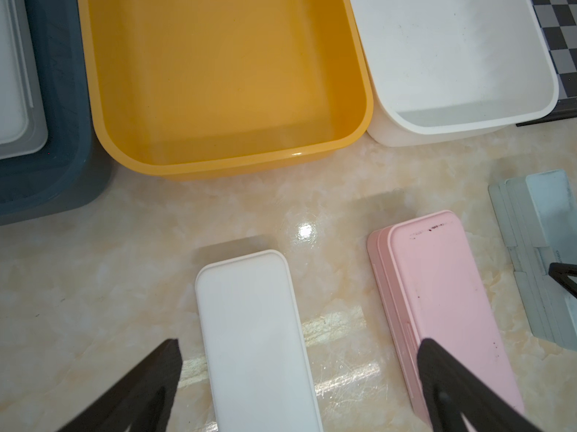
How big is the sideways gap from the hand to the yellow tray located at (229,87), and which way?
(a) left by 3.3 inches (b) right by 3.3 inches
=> a
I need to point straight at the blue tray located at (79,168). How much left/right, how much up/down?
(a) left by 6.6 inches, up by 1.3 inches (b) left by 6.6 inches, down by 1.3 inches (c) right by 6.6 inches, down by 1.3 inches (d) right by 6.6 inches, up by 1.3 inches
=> a
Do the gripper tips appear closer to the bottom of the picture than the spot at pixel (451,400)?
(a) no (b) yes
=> a
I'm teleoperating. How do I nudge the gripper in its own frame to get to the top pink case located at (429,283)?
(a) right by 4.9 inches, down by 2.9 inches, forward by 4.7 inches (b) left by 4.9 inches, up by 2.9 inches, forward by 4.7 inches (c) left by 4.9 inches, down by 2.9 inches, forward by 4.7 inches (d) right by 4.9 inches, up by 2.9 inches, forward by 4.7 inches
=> a
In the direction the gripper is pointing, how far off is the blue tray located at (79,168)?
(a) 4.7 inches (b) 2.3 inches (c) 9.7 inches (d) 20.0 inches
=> a
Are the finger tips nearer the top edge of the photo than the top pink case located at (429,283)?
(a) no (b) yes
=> a
